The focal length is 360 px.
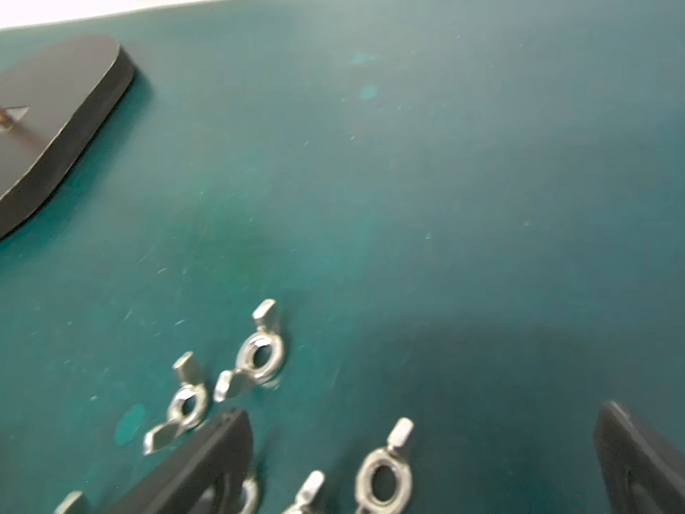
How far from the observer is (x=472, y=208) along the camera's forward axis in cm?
19.1

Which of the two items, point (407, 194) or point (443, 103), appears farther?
point (443, 103)

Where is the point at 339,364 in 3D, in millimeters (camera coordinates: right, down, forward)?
(1, 44, 166)

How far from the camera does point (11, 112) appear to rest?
0.330 m

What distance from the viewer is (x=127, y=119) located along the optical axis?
0.322m

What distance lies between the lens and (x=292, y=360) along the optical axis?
173mm

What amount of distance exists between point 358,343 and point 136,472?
10.1 cm

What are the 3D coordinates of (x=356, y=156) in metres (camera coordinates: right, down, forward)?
(0.011, -0.062, 0.235)

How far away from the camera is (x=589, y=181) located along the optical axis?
17.9 centimetres

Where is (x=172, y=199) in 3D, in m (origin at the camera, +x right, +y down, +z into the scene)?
(-0.109, -0.037, 0.258)

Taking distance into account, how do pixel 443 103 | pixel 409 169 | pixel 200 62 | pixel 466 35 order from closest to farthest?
1. pixel 409 169
2. pixel 443 103
3. pixel 466 35
4. pixel 200 62

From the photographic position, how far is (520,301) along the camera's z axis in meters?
0.157

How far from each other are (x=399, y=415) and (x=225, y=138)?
22.2 centimetres

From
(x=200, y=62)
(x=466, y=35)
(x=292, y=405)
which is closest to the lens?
(x=292, y=405)

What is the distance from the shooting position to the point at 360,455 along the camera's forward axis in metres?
0.146

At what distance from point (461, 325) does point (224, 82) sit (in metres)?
0.281

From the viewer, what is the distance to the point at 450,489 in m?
0.132

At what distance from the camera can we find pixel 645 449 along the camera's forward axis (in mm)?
66

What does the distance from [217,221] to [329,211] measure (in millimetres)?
71

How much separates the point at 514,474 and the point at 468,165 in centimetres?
14.9

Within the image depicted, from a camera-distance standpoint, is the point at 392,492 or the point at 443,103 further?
the point at 443,103

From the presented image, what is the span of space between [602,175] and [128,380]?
264mm

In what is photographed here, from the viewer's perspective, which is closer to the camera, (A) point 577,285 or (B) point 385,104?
(A) point 577,285
